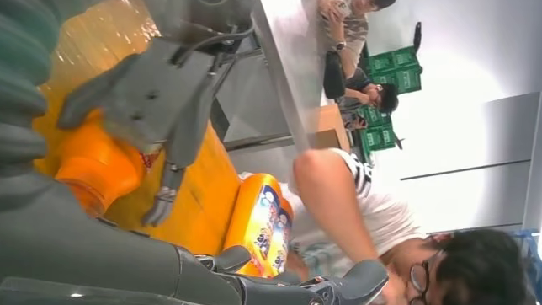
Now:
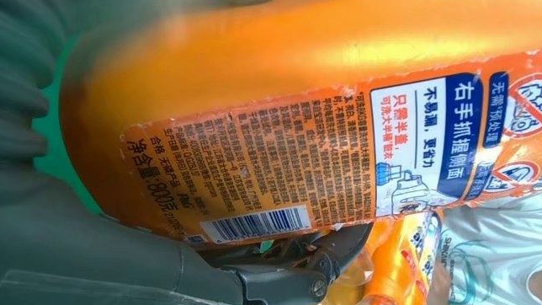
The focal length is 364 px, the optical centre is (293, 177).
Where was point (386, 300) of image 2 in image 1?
hidden
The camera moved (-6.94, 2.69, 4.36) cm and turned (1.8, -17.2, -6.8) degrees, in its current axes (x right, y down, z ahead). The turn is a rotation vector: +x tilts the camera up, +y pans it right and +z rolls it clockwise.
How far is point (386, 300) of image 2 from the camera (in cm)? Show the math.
Same point in image 1: hidden, so can't triangulate
Estimated depth ~ 49.4 cm
